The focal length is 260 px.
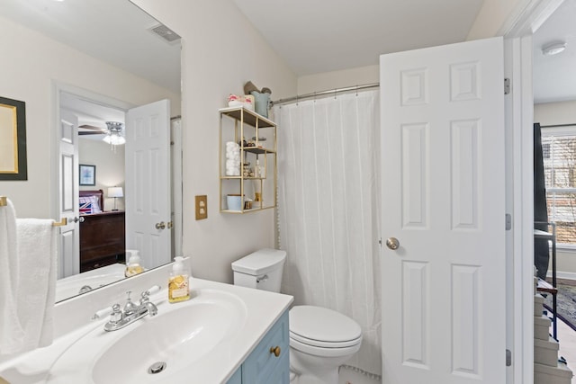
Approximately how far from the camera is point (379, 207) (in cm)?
171

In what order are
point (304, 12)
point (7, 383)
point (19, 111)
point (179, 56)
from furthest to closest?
1. point (304, 12)
2. point (179, 56)
3. point (19, 111)
4. point (7, 383)

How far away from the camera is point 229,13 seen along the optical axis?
158 cm

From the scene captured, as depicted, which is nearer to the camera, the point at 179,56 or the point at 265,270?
the point at 179,56

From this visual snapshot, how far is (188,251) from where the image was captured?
125cm

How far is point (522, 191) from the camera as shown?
138 cm

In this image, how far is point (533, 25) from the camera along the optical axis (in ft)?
4.09

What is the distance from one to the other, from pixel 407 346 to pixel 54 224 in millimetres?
1780

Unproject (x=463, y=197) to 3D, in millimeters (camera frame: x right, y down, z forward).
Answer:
(974, 30, 1412)

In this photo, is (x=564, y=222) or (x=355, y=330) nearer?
(x=355, y=330)

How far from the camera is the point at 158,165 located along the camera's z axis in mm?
1105

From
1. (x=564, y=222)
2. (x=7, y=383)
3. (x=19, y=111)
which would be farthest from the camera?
(x=564, y=222)

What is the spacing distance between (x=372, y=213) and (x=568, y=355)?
1.94 metres

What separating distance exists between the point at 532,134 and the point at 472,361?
4.24 feet

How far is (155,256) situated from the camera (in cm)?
110

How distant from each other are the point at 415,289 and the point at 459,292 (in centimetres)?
22

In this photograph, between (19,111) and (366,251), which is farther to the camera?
(366,251)

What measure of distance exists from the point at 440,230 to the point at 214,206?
1.28m

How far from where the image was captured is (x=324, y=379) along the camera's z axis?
57.1 inches

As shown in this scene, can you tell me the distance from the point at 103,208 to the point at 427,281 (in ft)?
5.36

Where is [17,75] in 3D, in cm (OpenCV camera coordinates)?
(-72, -31, 68)

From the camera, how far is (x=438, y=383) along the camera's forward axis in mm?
1476

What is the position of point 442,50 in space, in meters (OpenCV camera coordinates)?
(0.86, -0.78, 1.42)
